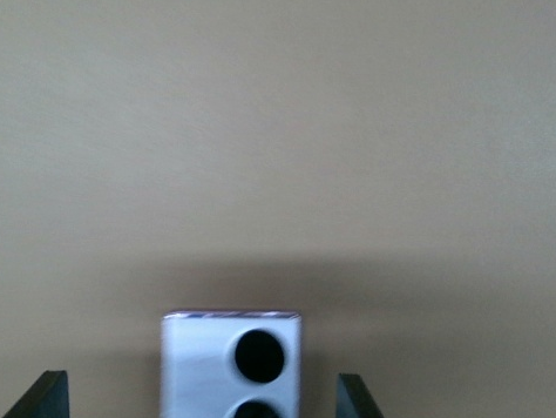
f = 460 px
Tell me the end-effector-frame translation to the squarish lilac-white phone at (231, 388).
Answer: 0.010 m right, 0.037 m down, 0.071 m forward
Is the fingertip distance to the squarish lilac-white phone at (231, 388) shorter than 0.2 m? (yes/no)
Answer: yes
